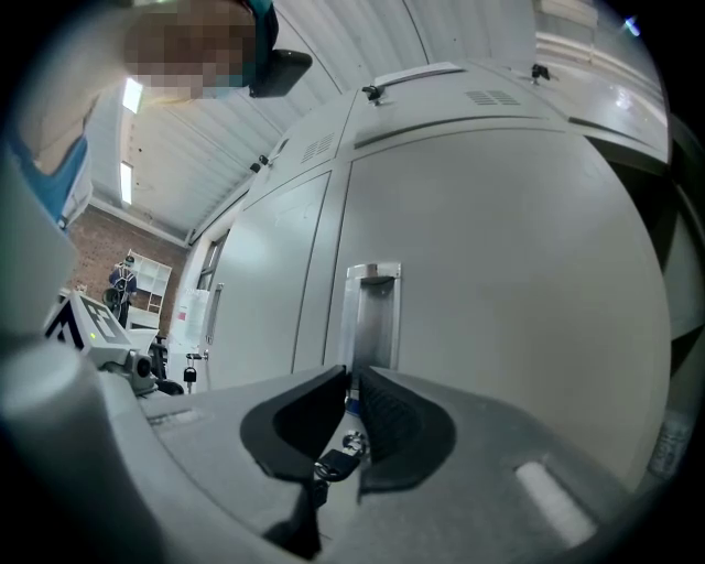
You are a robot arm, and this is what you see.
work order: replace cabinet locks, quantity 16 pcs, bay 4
Tell me how far into the scene the spot at (505, 279) sits, measured from the camera. Give it in cm. Answer in a sentence.

The estimated depth of the spot at (505, 279) from the camera is 7.9 cm.

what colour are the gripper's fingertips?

the fingertips are black.

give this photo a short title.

a gripper up close to the metal cabinets.

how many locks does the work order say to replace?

it says to replace 16 pcs.

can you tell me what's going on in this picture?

a gripper with its jaws nearly closed is in front of a row of metal cabinets, with a person leaning in at the top left and someone else standing far in the background.

